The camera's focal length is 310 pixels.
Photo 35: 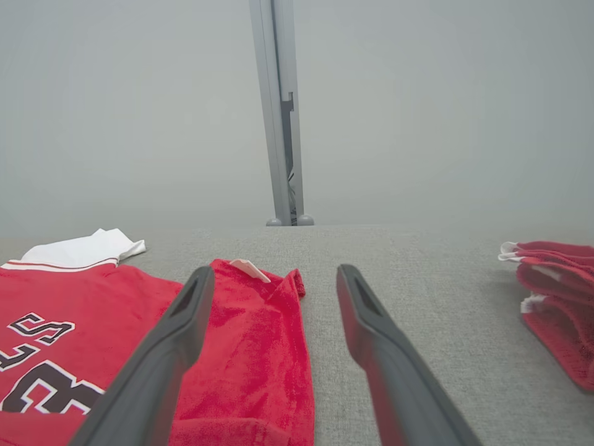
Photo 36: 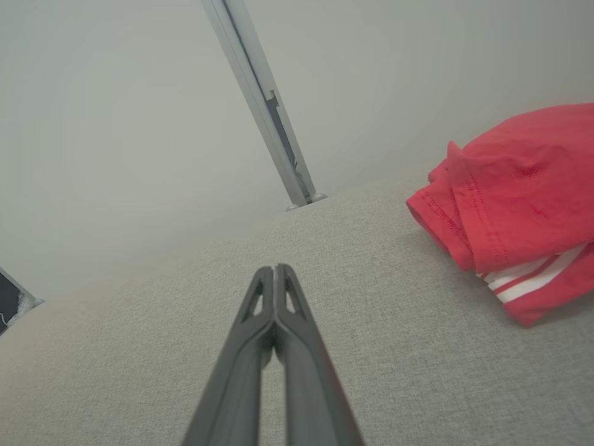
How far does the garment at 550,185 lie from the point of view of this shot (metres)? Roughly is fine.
~0.21 meters
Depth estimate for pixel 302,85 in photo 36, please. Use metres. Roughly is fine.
~0.68 meters
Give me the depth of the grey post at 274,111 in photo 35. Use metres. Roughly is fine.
~0.64 meters
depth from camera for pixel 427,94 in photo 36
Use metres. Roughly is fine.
~0.69 meters
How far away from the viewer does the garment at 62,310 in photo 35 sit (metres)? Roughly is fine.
~0.25 meters
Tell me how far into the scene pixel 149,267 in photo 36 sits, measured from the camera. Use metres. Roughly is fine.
~0.51 meters
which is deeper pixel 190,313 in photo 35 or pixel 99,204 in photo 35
pixel 99,204 in photo 35
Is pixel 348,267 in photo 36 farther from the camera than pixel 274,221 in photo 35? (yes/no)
no
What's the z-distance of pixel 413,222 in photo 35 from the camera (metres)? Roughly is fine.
~0.72 meters
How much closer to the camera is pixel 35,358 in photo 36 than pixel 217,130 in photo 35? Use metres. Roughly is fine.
0.27 meters
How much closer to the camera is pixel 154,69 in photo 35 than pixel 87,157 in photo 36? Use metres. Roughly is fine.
0.13 meters
